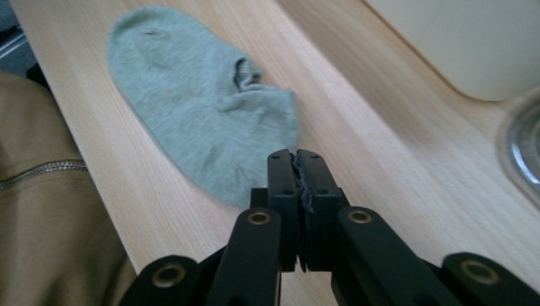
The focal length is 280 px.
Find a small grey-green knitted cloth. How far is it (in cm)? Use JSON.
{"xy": [218, 117], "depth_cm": 17.8}
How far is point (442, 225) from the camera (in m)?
0.148
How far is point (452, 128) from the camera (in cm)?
15.9
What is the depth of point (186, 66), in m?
0.187
